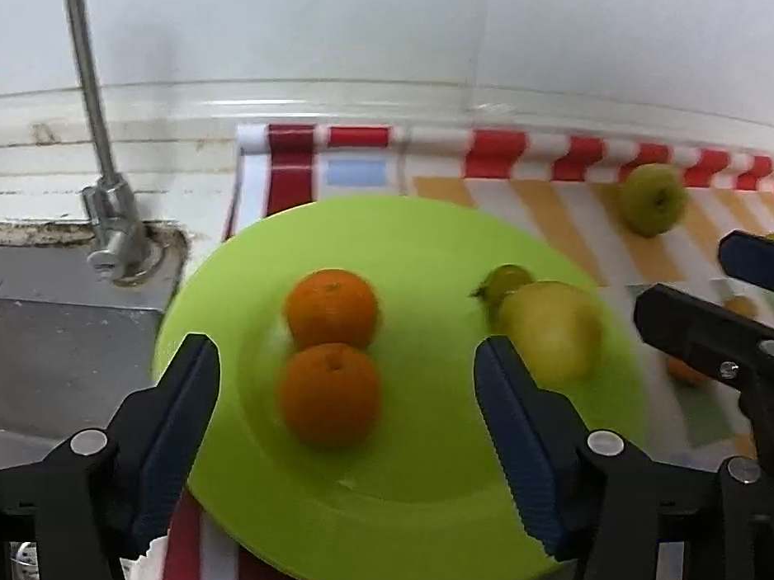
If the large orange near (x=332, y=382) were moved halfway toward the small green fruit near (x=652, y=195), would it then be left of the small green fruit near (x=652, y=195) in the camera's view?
yes
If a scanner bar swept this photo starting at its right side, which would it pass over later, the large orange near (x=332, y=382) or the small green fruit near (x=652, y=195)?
the large orange
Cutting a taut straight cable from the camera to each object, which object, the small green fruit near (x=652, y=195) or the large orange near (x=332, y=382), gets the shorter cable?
the large orange
